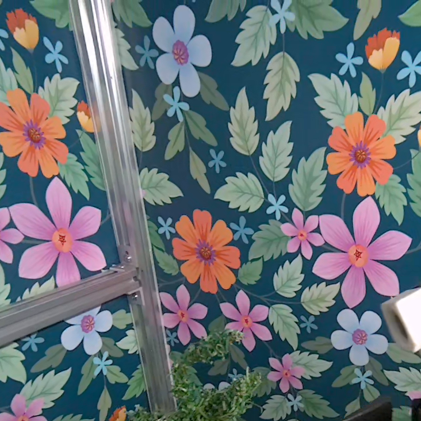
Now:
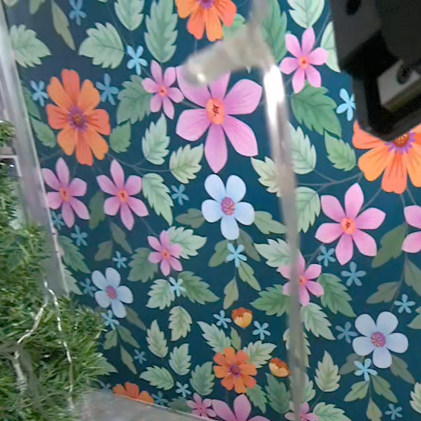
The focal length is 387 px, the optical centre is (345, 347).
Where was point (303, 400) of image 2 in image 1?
out of view
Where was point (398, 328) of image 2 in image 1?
out of view
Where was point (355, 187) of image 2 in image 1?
out of view
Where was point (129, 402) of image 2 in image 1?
out of view
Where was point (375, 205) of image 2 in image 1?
out of view
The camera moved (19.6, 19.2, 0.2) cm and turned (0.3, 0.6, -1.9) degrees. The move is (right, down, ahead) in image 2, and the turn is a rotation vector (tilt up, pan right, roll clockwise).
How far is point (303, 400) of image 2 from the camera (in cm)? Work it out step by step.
Same point in image 1: out of view, so can't triangulate
Depth by eye: about 70.4 cm
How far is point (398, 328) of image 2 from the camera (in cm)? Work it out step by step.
Same point in image 1: out of view, so can't triangulate
Depth by eye: about 59.6 cm
